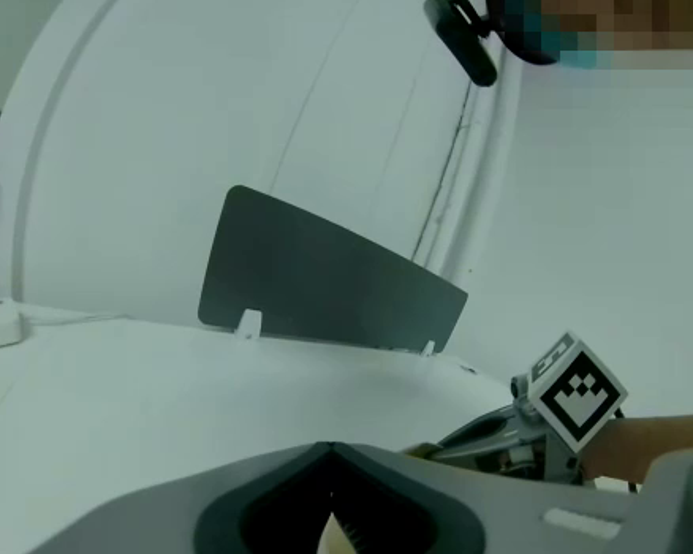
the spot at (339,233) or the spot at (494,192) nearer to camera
Closer: the spot at (339,233)
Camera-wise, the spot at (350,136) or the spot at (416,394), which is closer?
It looks like the spot at (416,394) is nearer.
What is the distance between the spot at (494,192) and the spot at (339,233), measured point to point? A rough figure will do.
About 76 centimeters apart.
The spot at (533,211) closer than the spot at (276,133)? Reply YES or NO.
NO.
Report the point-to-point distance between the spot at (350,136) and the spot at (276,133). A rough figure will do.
Straight line: 19 centimeters.
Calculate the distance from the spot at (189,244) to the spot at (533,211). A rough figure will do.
Approximately 115 centimeters.
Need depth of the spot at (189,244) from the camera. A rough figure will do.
Somewhere near 41 centimeters.
